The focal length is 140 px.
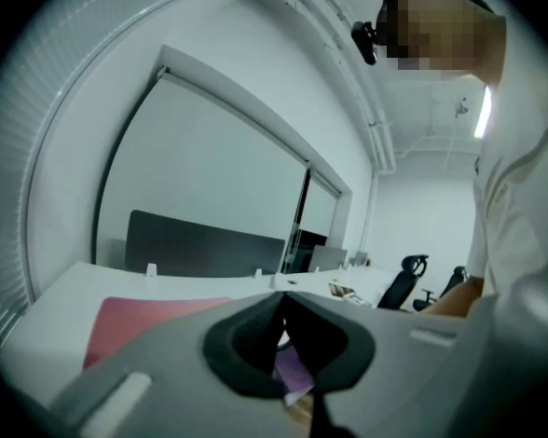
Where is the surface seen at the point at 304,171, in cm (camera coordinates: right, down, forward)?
(29.9, -47.9, 134.2)

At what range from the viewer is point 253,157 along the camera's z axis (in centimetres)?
96.0

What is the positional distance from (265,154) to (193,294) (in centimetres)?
99.8

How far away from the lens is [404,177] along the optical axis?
2.28 m

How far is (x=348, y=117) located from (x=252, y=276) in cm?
230.6

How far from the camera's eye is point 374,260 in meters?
2.46

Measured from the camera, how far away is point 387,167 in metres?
2.35

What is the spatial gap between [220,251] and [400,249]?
10.381ft

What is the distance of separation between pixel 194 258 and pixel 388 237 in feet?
10.60

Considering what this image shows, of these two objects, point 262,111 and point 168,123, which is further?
point 262,111

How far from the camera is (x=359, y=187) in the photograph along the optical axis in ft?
6.61

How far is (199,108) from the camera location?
2.206ft

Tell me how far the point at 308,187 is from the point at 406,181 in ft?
8.40

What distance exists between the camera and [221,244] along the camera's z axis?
666 mm

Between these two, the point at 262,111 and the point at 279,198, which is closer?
the point at 262,111

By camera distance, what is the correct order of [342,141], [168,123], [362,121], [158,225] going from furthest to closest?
[362,121] → [342,141] → [168,123] → [158,225]

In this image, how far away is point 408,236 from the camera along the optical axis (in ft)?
6.89

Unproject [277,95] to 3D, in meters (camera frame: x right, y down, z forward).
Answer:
(0.018, -0.897, 0.834)

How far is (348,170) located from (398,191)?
1.78 meters

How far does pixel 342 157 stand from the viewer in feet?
5.03

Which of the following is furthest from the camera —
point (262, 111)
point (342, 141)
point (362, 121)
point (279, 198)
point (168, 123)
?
point (362, 121)

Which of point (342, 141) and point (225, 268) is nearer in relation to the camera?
point (225, 268)

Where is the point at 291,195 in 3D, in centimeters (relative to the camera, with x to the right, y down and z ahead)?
(15.6, -21.6, 125.5)
